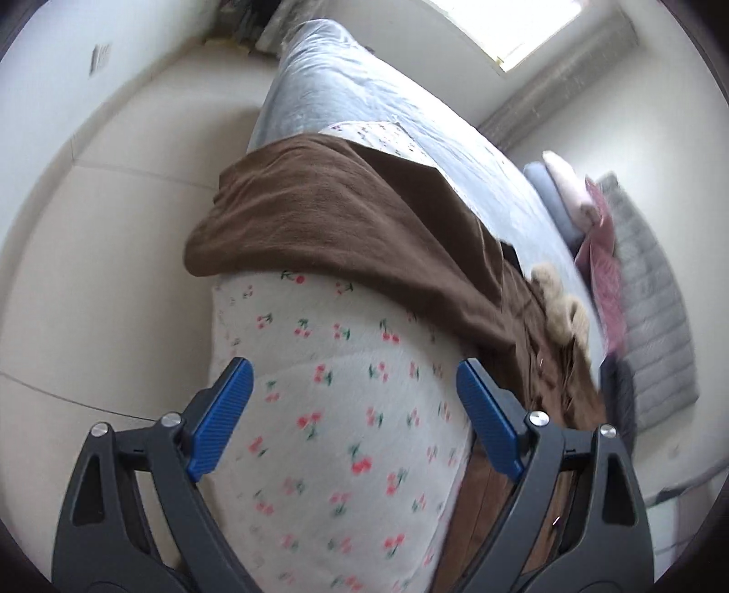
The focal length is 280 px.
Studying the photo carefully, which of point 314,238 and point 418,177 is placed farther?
point 418,177

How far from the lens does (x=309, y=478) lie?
13.2 cm

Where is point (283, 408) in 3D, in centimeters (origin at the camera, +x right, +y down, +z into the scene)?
(-4.2, 6.7, 14.8)

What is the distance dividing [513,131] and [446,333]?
2528mm

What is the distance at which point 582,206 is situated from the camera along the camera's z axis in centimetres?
107.0

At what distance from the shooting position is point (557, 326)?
38.5 cm

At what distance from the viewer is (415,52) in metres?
1.431

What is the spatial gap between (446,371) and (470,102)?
7.646ft

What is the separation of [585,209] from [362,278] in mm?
1524

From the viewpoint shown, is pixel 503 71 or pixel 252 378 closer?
pixel 252 378

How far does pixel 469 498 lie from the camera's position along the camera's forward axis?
0.557ft

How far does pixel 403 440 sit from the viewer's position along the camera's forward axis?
16.0 cm

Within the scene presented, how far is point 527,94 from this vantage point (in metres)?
1.582

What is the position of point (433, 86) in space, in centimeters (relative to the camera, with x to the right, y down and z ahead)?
(57.6, -153.1, 164.7)

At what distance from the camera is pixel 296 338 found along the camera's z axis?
165 millimetres

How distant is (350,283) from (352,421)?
0.087 meters

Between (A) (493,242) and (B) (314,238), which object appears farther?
(A) (493,242)

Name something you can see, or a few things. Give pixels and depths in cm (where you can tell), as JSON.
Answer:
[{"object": "white cherry-printed sheet", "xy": [337, 410], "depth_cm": 15.0}, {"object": "pale tiled floor", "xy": [91, 273]}]
